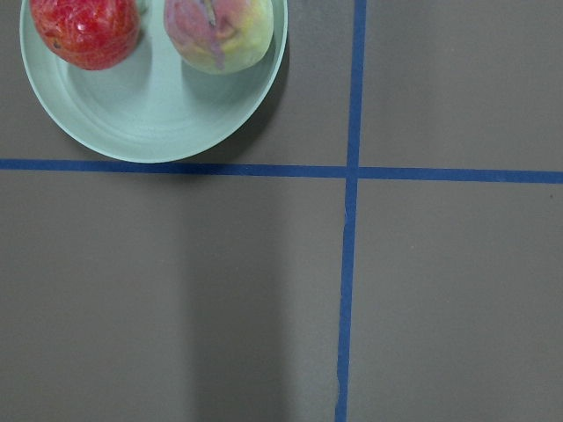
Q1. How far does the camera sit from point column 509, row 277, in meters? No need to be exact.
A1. 0.35 m

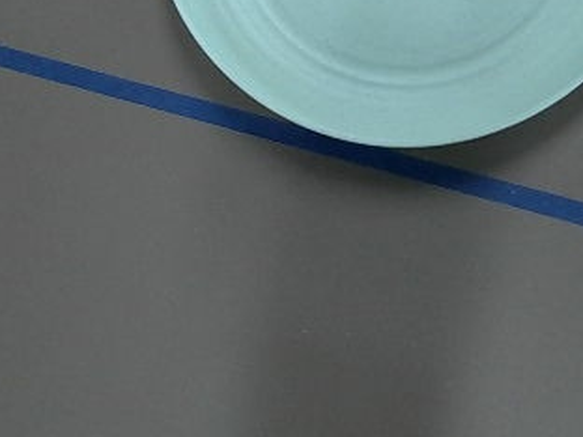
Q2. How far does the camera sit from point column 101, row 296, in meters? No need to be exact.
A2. 0.42 m

